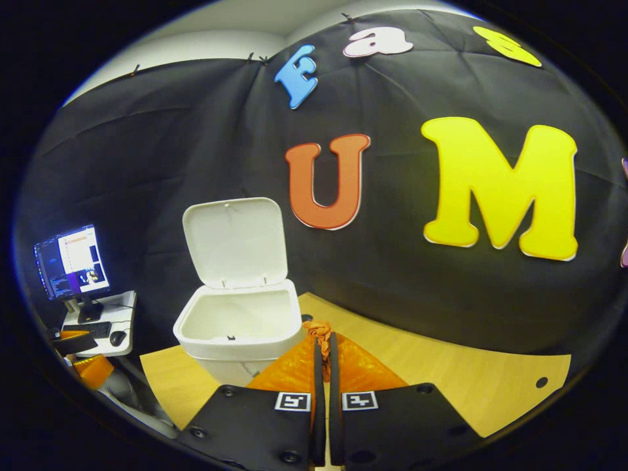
**Find the depth of the spot at (210,305). Measure in inches.**
16.3in.

**How far back from the lens is the spot at (470,159) (inches)?**
11.8in.

**Report the depth value at the spot at (279,268). Measure in inches.**
17.2in.

**Which of the two, the spot at (255,154) or the spot at (210,358), is further from the camera?**
The spot at (255,154).

**What distance is the spot at (468,356) from the camera at (inches)?**
14.0in.

**Could you estimate how far the spot at (417,149) is from the camera (inches)?**
14.8in.

